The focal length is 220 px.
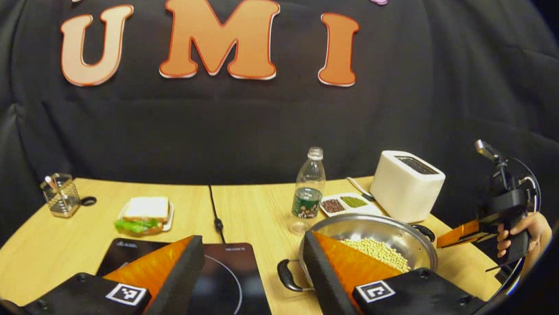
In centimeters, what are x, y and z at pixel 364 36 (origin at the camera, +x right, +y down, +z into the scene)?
(31.1, -45.0, 60.3)

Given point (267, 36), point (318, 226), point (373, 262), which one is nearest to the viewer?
point (373, 262)

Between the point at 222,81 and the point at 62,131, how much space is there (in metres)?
0.612

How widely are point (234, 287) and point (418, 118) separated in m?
0.909

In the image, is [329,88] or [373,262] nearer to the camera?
[373,262]

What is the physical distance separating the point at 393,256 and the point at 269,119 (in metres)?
0.532

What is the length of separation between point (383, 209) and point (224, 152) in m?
0.515

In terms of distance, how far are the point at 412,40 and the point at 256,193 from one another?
892 mm

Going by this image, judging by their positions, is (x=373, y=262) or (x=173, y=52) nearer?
(x=373, y=262)

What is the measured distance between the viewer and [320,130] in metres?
0.701

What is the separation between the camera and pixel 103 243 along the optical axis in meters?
0.312

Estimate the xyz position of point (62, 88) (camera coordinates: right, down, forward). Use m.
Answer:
(-0.692, -0.233, 0.408)

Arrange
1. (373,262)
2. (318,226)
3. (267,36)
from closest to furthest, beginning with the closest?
(373,262), (318,226), (267,36)

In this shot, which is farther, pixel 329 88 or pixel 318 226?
pixel 329 88

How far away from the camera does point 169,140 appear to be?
0.590 metres

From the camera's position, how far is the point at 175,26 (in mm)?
450

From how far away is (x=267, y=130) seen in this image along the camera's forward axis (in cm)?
65.7

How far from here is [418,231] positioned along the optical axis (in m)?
0.380

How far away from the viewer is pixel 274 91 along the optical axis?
610mm

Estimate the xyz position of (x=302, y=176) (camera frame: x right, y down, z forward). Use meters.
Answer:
(0.048, 0.044, 0.453)

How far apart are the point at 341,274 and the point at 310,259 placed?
3.6cm

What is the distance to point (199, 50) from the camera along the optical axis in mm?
501

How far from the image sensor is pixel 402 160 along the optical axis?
21.86 inches
